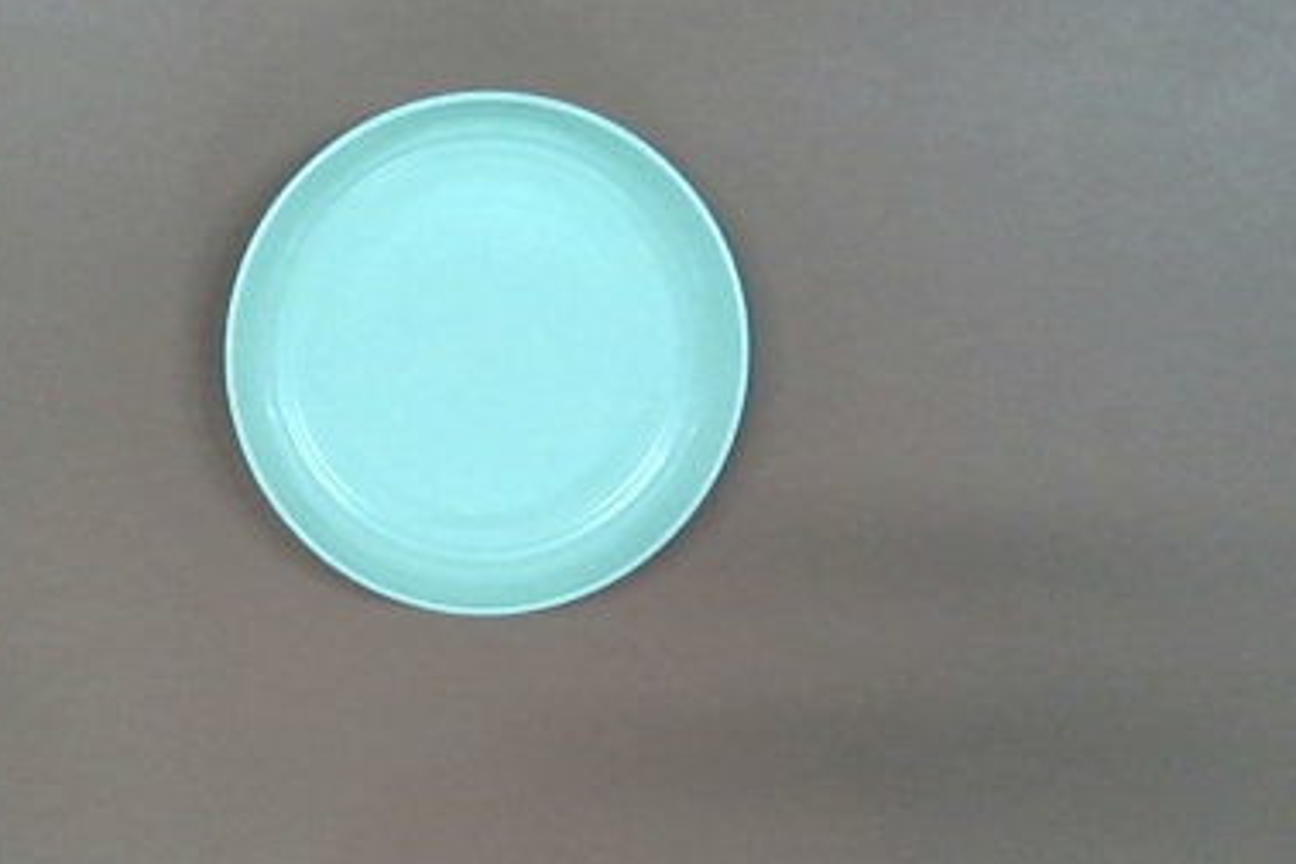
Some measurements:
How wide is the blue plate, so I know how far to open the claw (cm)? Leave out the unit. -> 19.7
